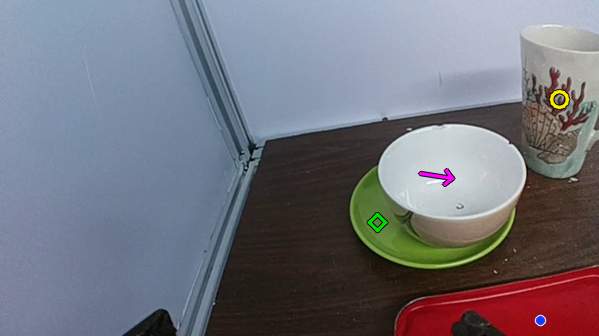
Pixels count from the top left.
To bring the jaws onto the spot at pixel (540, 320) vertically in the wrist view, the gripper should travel 8.9 centimetres down.
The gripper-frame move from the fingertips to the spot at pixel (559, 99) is 21.5 centimetres to the right, 4.1 centimetres up and 17.2 centimetres forward.
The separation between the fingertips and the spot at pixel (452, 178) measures 23.6 centimetres.
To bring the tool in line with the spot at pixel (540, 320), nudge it right.
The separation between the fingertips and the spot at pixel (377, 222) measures 20.4 centimetres.
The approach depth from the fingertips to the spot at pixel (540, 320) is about 5.5 centimetres.
